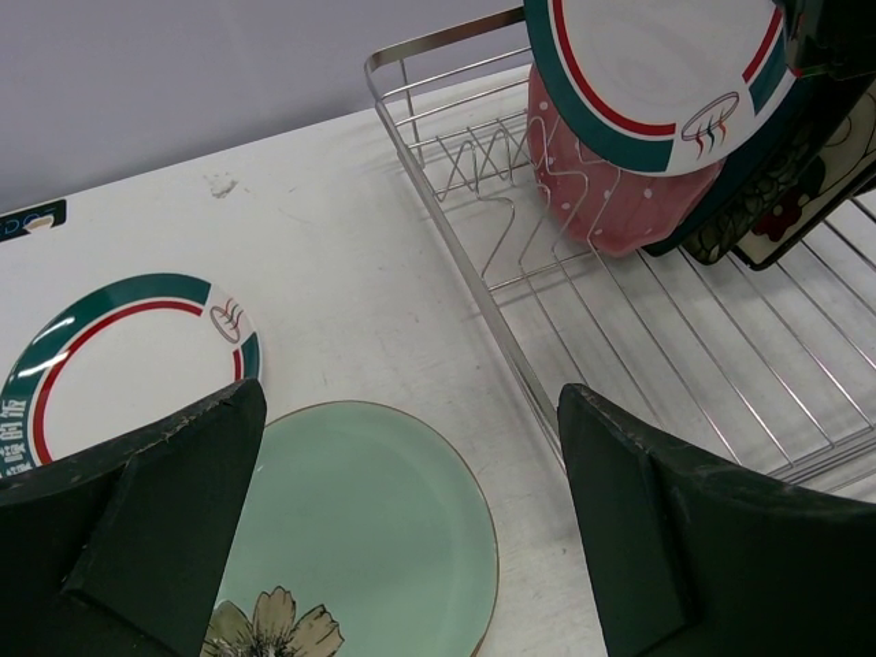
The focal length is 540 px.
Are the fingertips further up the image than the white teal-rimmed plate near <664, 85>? no
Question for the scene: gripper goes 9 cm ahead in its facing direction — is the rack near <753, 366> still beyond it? yes
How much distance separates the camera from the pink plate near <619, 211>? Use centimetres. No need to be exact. about 40 cm
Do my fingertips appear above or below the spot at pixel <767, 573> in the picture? above
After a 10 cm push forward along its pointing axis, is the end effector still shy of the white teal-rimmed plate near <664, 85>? yes
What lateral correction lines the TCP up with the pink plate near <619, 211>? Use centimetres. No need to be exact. right by 15 cm
